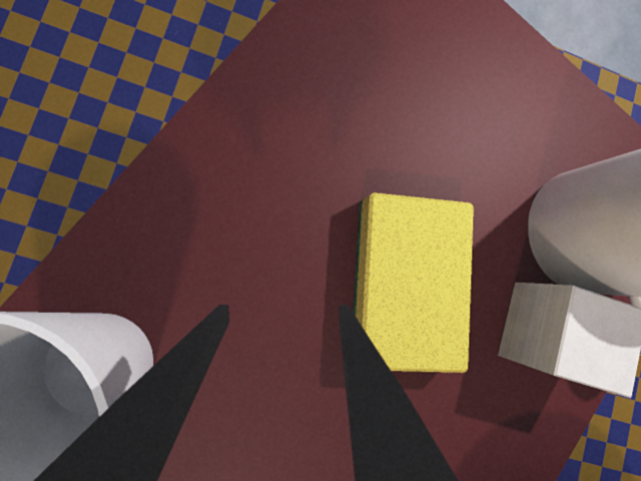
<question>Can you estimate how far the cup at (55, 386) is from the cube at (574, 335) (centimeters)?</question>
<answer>29.4 cm.</answer>
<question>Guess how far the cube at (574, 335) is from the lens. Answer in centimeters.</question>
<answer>22.0 cm.</answer>
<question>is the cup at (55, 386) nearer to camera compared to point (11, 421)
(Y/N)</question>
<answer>N.</answer>
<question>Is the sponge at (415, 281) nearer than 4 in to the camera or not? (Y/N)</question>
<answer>N.</answer>
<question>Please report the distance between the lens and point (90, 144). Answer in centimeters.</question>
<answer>23.2 cm.</answer>
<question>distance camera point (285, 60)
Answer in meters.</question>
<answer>0.257 m.</answer>
